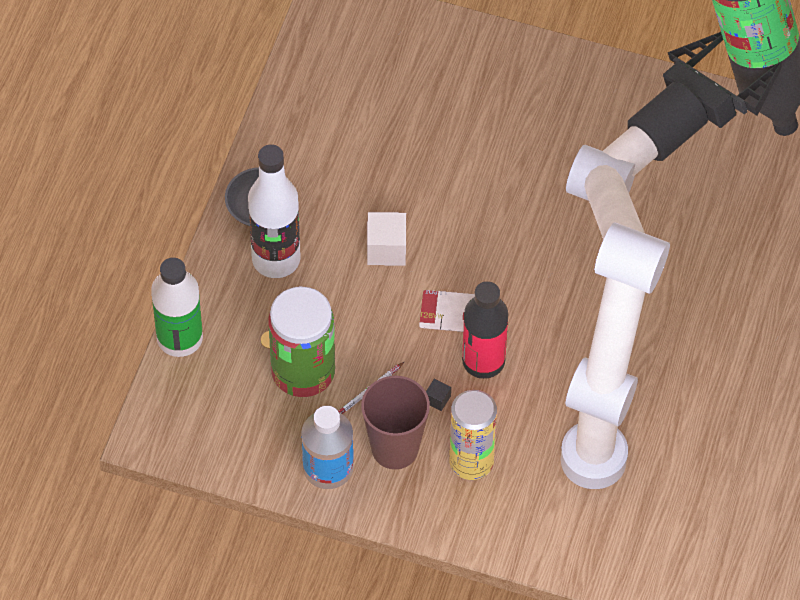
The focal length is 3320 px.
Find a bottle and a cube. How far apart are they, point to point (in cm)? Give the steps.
Bottle: pixel (274, 217), depth ≈ 396.5 cm
Cube: pixel (438, 394), depth ≈ 397.5 cm
Offset across the image ≈ 28.9 cm
Depth offset = 397.5 - 396.5 = 1.0 cm
Distance = √(offset across the image² + depth offset²) = √(28.9² + 1.0²) = 28.9 cm
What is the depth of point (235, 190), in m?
4.134
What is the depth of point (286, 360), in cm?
392.4
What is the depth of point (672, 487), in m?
3.940
